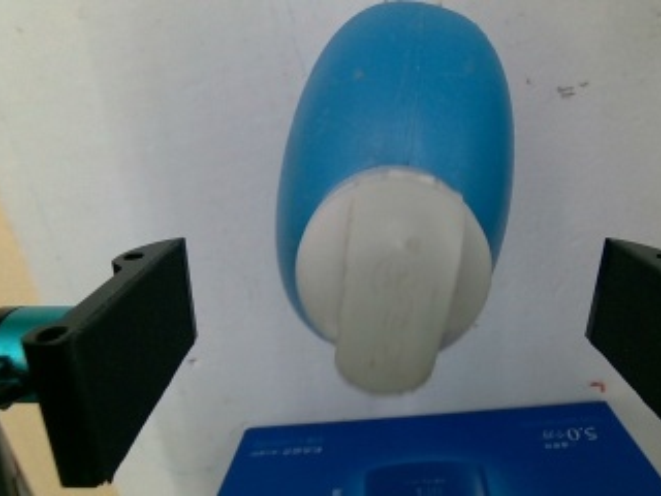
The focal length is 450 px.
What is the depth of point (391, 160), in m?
0.084
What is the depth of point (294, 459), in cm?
27.9
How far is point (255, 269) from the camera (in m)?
0.279
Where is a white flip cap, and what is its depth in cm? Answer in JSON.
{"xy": [391, 288], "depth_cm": 6.7}
